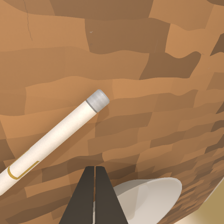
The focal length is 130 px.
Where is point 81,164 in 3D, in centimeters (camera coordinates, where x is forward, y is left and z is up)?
(10.9, 2.7, -4.5)

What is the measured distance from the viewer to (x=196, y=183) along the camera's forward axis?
11.30 inches

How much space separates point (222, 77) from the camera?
14.2 cm

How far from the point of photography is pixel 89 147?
10.4cm

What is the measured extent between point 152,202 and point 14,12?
10.15 inches

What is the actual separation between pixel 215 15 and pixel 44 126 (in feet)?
0.464

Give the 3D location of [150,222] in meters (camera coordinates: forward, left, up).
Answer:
(0.211, -0.059, -0.175)

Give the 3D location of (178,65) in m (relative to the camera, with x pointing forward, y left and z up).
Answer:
(0.106, -0.050, 0.036)

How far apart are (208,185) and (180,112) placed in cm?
31.6

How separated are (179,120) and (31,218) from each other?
174 millimetres

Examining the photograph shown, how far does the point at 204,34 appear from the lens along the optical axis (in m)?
0.103

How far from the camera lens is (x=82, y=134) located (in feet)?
0.311

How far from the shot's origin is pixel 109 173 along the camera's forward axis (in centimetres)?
13.4

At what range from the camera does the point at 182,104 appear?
5.24 inches

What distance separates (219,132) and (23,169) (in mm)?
251

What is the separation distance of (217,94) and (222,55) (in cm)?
4.5

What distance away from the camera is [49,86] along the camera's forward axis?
0.225 feet

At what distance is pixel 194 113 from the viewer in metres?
0.151
